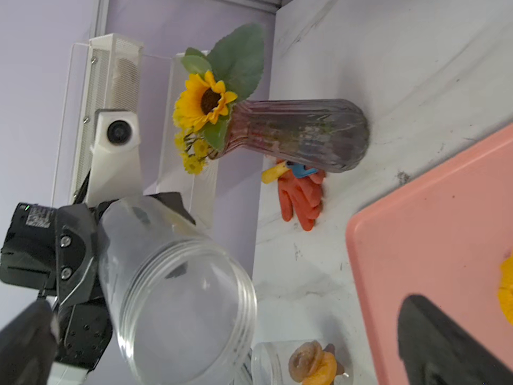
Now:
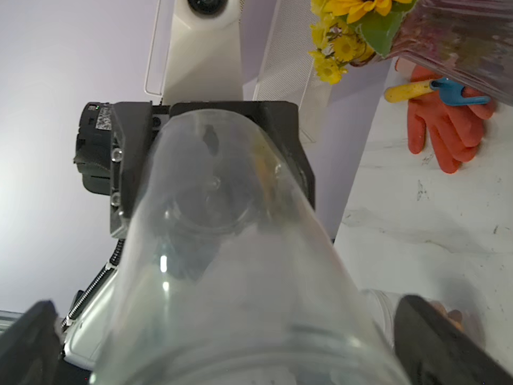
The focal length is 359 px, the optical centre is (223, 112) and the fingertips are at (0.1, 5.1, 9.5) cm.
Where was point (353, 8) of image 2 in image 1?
[196, 121]
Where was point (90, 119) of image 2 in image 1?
[22, 216]
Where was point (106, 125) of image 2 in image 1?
[35, 222]
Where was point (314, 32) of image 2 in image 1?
[176, 140]
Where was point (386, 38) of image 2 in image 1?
[219, 138]
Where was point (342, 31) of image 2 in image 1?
[196, 136]
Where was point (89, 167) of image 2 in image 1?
[15, 257]
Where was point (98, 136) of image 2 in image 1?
[27, 231]
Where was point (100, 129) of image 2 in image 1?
[29, 225]
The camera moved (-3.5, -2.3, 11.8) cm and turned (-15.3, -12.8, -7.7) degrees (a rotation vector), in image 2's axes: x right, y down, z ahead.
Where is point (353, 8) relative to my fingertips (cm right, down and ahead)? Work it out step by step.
Match in image 1: (196, 121)
Lens distortion: small
Corrected for the turn = (196, 121) rotated by (15.3, 12.8, 7.7) degrees = (283, 25)
Parallax in x = 283 − 353 = -70 px
Pixels from centre = 283 − 223 = 60 px
Depth = (focal length × move right − pixels from centre × move ahead) / parallax = (359 × (-3.5) − 60 × 11.8) / (-70) = (-1256.5 − 708) / (-70) = -1964.5 / (-70) = 28.1 cm
Right of the camera ≈ 10.2 cm
Down from the camera ≈ -7.6 cm
Offset = (right, down, depth) − fingertips = (10.2, -7.6, 28.1) − (0.1, 5.1, 9.5) = (10.1, -12.7, 18.6) cm
Between the fingers? no
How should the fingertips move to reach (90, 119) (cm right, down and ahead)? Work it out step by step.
Match in image 1: (22, 216)
Lens distortion: small, but non-square pixels can throw off triangulation
Depth by eye ≈ 28.1 cm
Right of the camera = (x − centre x) × depth / focal length = (90 − 223) × 28.1 / 359 = -10.4 cm
Down from the camera = (y − centre y) × depth / focal length = (119 − 112) × 28.1 / 359 = 0.5 cm
Offset = (right, down, depth) − fingertips = (-10.4, 0.5, 28.1) − (0.1, 5.1, 9.5) = (-10.5, -4.6, 18.6) cm
Between the fingers? no
